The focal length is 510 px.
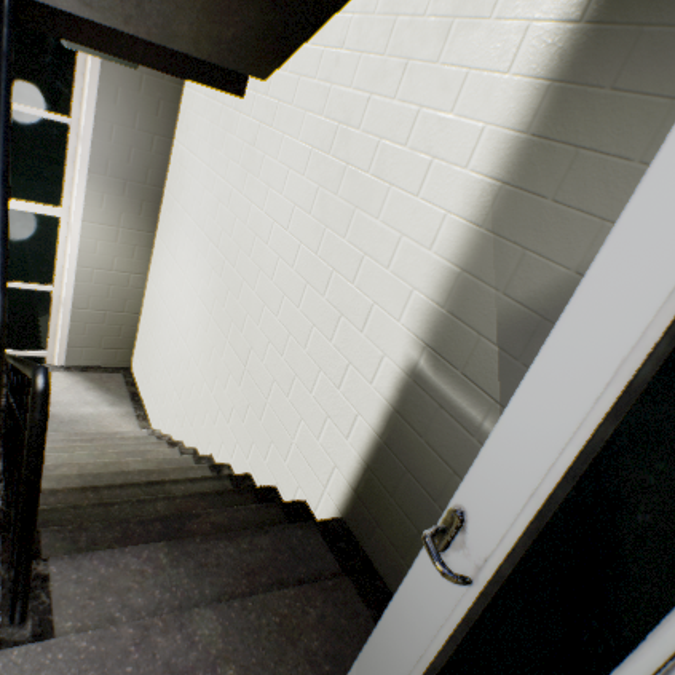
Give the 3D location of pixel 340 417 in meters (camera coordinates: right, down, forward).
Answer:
(0.01, 0.41, 2.60)

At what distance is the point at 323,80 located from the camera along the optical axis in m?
2.95

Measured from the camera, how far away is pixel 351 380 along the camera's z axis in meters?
2.55

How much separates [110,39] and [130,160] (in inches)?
77.3

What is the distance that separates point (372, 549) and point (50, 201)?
15.6ft

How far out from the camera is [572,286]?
1.68 metres

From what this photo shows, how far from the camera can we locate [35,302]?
5.42 metres

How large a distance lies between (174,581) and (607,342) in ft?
5.61

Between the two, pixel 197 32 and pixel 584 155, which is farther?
pixel 197 32

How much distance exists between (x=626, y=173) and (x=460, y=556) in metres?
1.19

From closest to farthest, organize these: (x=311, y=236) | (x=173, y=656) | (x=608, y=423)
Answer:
(x=608, y=423), (x=173, y=656), (x=311, y=236)

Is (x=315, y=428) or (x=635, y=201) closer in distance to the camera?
(x=635, y=201)

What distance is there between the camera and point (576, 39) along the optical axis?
5.72 feet

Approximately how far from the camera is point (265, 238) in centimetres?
340

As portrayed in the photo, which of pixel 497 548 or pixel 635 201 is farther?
pixel 497 548

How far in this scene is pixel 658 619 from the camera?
30.3 inches

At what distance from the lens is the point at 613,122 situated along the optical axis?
1628mm

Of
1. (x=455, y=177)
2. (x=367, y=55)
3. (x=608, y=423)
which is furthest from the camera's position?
(x=367, y=55)

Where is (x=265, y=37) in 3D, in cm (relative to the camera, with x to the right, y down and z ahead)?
(-44, -176, 307)

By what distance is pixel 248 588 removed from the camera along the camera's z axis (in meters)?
1.96

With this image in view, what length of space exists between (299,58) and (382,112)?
1.03 m

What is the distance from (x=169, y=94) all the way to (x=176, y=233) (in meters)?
1.34

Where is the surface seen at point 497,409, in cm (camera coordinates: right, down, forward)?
(56, 26, 186)
